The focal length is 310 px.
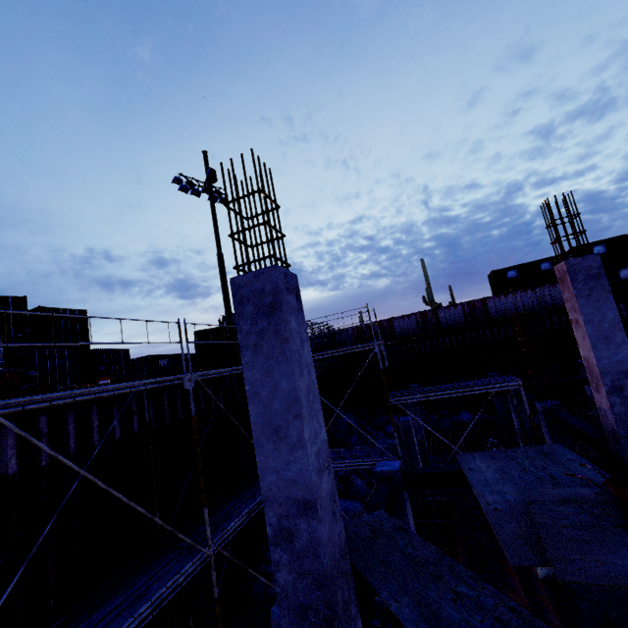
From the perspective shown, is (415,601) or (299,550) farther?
(415,601)

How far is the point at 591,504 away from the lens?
4875mm

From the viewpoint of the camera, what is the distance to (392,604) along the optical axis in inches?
149

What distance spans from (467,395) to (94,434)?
627 inches

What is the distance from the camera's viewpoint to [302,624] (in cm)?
303

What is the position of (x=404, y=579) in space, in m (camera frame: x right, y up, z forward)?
(1.20, -3.50, 4.14)

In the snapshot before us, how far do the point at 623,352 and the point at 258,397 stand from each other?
290 inches

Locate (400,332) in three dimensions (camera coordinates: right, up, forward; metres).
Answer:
(8.05, -1.68, 29.11)

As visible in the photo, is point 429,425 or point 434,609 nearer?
point 434,609

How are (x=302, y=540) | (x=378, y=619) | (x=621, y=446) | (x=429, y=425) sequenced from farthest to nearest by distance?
(x=429, y=425)
(x=378, y=619)
(x=621, y=446)
(x=302, y=540)

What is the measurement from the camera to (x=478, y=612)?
345 centimetres

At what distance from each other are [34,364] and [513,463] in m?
18.8

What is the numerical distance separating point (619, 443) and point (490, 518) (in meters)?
3.48

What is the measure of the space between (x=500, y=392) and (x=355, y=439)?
29.2 ft

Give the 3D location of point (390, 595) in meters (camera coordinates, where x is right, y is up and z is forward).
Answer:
(0.95, -3.52, 3.93)

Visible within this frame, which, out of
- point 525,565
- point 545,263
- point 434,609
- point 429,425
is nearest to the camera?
point 434,609

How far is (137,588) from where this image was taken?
617cm

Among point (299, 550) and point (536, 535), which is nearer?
point (299, 550)

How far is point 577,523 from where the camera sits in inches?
177

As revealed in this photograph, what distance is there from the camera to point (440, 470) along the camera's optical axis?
7.39 meters

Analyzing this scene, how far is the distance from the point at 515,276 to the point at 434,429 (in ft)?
59.9

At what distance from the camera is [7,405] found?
5.55m

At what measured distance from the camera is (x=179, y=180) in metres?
15.9
